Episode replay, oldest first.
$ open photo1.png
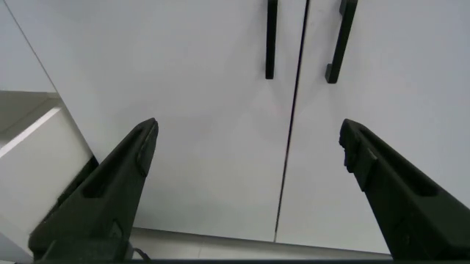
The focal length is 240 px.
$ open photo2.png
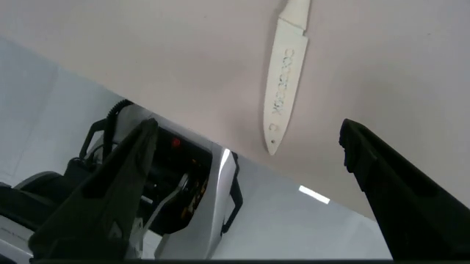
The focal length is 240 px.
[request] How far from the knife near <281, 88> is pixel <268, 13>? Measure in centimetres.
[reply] Looks like 5.9 cm.
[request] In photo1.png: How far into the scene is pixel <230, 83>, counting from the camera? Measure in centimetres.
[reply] Its depth is about 37.1 cm.
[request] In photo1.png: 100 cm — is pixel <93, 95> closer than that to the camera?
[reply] yes
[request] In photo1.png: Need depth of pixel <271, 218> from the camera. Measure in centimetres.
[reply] I'd say 59.8 cm.
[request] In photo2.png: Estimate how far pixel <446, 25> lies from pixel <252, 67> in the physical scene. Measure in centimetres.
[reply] Around 15.2 cm.
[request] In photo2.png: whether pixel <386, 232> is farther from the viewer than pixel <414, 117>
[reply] no
